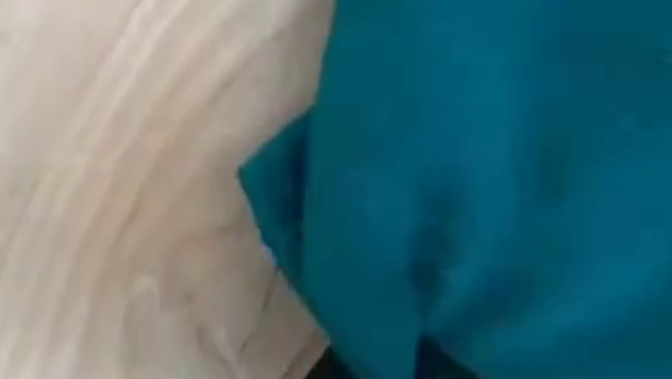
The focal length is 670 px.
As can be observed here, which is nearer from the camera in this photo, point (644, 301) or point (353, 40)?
point (353, 40)

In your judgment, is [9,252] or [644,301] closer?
[9,252]

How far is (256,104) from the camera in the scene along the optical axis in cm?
8.6

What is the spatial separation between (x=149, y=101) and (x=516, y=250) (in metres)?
0.058

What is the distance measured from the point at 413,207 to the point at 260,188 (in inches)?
0.84

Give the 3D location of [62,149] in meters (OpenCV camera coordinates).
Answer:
(-0.033, -0.005, 0.079)

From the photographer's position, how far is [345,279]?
0.092 metres

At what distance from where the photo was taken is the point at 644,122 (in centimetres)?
10.5

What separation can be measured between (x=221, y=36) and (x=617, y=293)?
2.97 inches

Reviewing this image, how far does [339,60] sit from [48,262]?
0.045 metres

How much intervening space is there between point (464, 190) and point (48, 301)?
0.059 meters

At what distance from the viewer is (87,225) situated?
0.082 m

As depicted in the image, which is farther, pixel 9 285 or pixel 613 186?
pixel 613 186

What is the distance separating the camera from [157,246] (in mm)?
86

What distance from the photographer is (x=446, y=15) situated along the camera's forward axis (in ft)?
0.298

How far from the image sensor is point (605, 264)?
0.356 ft

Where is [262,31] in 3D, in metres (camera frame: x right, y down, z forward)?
(-0.009, -0.019, 0.084)

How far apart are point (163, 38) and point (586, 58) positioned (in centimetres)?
6.0

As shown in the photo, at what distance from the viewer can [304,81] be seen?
0.287 ft

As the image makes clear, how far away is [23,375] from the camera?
84 mm

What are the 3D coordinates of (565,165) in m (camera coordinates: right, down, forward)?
(0.035, -0.003, 0.103)
